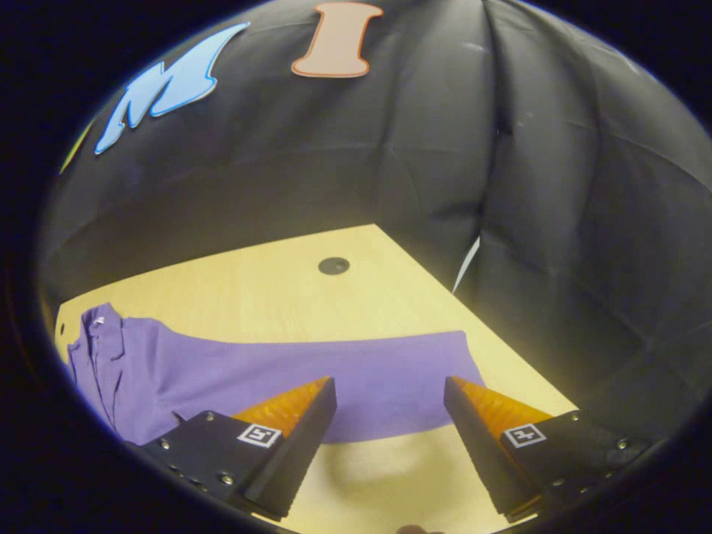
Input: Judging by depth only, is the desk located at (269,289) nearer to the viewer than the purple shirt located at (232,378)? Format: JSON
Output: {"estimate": false}
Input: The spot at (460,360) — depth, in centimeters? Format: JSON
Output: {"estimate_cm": 20.8}
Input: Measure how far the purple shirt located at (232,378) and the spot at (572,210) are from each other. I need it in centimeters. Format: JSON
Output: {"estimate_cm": 57.0}
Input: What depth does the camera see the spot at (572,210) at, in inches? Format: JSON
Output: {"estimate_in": 10.9}
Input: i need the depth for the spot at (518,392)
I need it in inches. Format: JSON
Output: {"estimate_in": 6.3}
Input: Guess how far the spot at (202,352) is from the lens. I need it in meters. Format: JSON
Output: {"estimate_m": 0.227}
